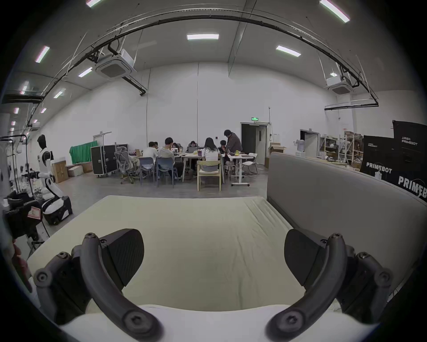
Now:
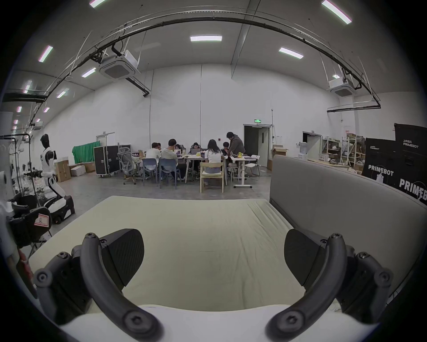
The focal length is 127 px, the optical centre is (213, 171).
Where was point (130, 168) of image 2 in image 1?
[128, 167]
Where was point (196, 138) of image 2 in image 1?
[193, 136]
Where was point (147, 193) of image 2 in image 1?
[144, 192]
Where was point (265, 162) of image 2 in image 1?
[262, 160]
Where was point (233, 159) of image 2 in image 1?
[231, 158]
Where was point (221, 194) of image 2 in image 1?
[219, 193]
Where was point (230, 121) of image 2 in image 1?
[226, 119]
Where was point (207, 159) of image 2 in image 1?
[204, 158]
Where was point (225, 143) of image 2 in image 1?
[222, 142]
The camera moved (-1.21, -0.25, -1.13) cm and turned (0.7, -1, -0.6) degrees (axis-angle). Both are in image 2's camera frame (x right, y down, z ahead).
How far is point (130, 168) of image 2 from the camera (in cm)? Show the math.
Match in image 1: (128, 167)
Lens distortion: too large to triangulate
Estimated depth ~ 330.5 cm
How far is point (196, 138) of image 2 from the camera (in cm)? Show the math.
Match in image 1: (193, 136)
Lens distortion: small
Corrected for the turn = (193, 136) rotated by (-0.7, 1, 0.6) degrees = (196, 138)
Shift in x = 196 - 196 = 0 px, too small to triangulate
Estimated depth ~ 584.3 cm
